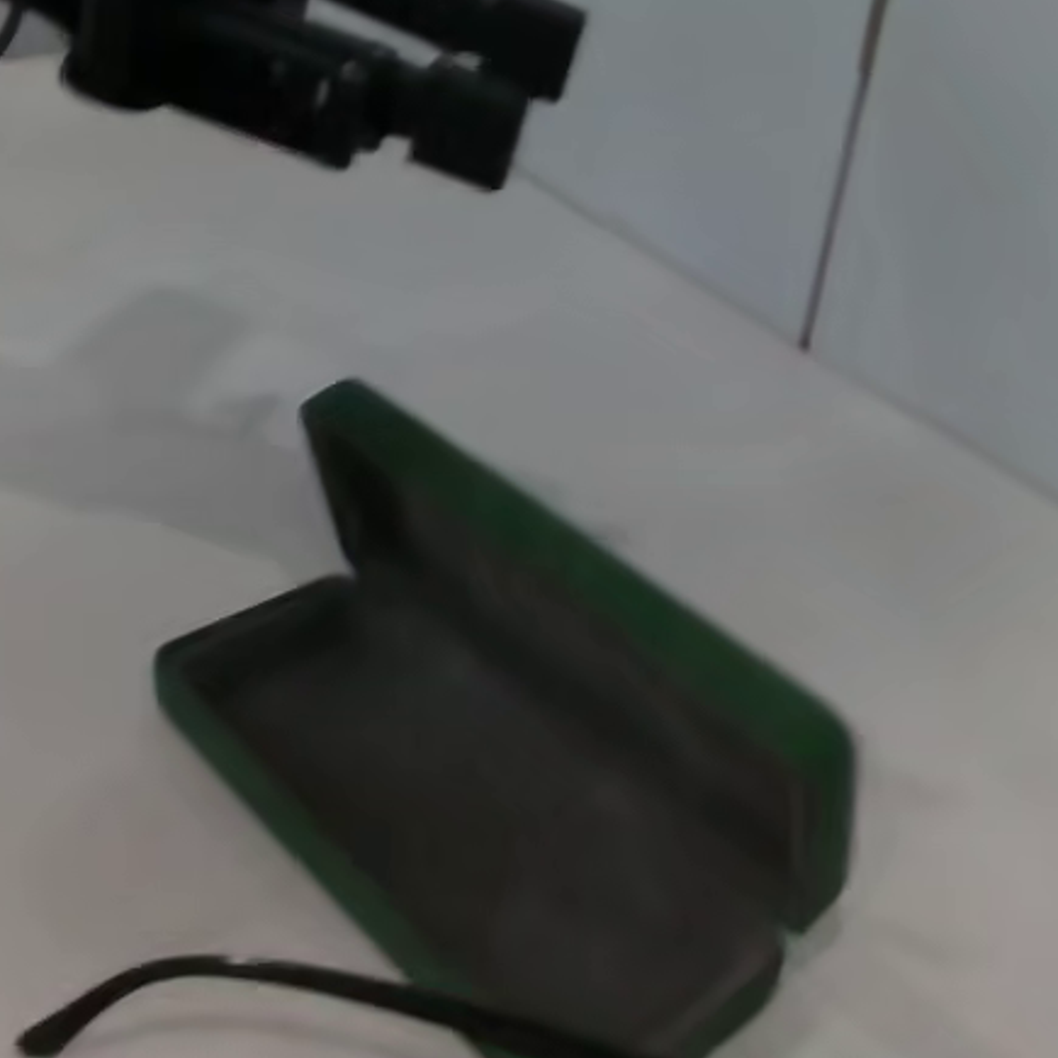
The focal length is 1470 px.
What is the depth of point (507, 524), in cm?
32.5
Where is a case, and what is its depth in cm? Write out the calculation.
Position in the image: (502, 767)
Edge pixels: (273, 601), (782, 955)
Size in pixels = √((782 - 273)² + (955 - 601)²) = 620 px
True size ≈ 14.8 cm
Depth = focal length · true size / size in pixels = 1470 · 14.8 / 620 = 35.1 cm
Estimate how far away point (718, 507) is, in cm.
44.4
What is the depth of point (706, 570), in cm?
41.9
